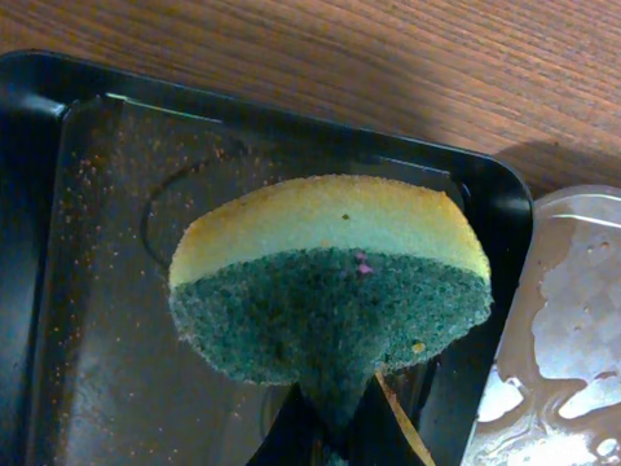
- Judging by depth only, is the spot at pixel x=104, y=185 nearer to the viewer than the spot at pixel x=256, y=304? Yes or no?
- No.
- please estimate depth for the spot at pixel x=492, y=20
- 16.8cm.
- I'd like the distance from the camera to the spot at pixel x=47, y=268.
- 18.3cm.
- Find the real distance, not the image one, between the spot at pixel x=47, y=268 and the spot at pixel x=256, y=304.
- 15.1cm.
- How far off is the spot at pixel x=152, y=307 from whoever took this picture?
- 18.7cm.
